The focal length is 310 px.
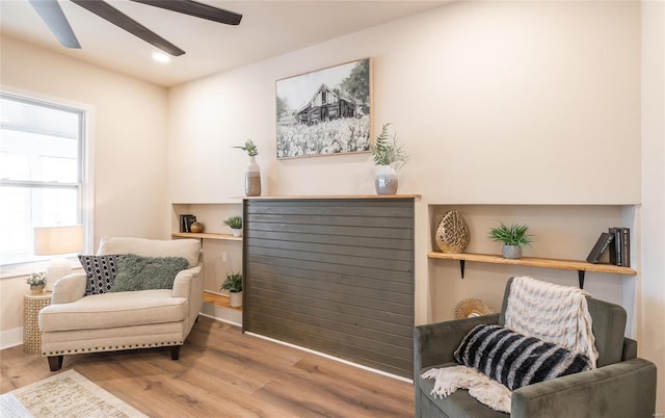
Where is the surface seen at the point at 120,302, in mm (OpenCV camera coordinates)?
(-1692, 740, 2490)

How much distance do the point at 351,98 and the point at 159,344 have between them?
8.45 ft

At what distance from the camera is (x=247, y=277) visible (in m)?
3.17

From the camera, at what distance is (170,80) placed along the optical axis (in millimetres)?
3879

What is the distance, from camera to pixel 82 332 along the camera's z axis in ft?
7.78

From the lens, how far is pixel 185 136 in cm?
396

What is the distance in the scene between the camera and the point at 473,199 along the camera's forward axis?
7.36 ft

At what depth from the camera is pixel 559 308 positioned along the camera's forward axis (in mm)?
1523

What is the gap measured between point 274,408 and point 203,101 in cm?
336

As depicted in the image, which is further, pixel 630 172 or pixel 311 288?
pixel 311 288

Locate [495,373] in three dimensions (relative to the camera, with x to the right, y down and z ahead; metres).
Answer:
(0.77, 0.78, 1.48)

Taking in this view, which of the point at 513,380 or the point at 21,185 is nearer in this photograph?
the point at 513,380

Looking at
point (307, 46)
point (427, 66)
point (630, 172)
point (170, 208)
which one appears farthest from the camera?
point (170, 208)

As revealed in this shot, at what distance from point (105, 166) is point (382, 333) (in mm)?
3486

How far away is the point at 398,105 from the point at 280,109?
4.04ft

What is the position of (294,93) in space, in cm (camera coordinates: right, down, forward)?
(-37, -113, 304)

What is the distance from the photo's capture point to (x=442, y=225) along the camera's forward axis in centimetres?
235

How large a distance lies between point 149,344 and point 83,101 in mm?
2683

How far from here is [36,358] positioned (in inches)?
104

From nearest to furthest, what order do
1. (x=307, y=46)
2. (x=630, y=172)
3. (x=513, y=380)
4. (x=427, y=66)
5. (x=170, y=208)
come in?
(x=513, y=380), (x=630, y=172), (x=427, y=66), (x=307, y=46), (x=170, y=208)

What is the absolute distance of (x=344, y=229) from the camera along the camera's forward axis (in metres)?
2.60

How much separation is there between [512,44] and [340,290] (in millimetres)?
2199

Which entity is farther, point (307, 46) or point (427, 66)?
point (307, 46)
